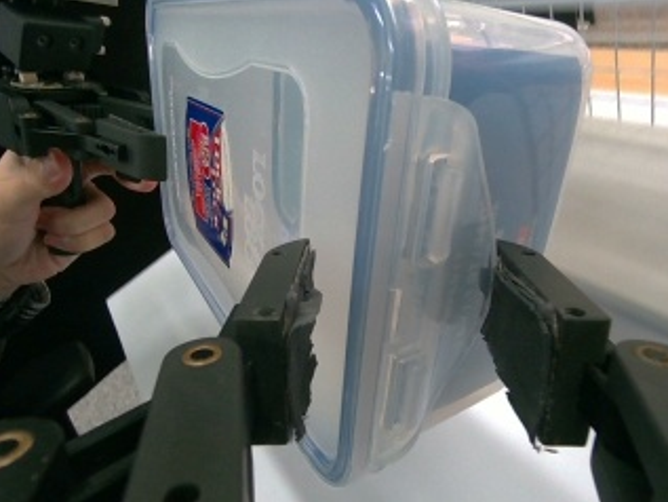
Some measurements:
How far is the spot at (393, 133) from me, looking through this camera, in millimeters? Its depth is about 82mm.
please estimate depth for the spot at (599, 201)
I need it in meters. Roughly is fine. Approximately 0.31m.
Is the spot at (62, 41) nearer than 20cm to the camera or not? no
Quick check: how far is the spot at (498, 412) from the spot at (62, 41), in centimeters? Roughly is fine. Roughly 33cm in a straight line.
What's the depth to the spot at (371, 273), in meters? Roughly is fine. Looks like 0.09m.
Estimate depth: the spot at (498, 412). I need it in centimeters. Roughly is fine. Depth: 27cm.
